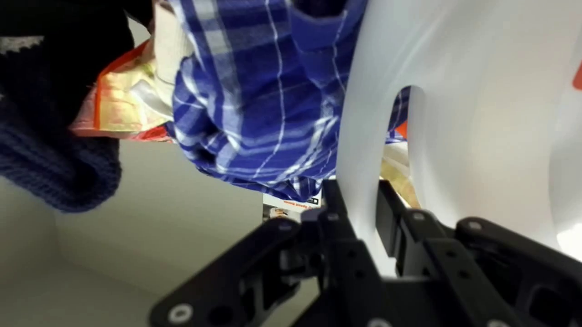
Checking point (422, 104) against point (251, 208), the one with less depth is point (422, 104).
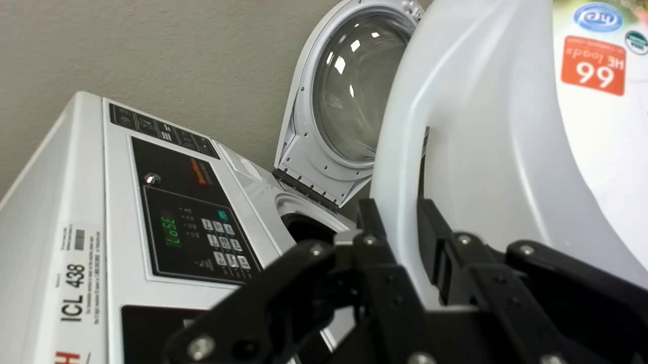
Checking the handle seen at (394, 171) against point (275, 203), the one with less depth is the handle seen at (394, 171).
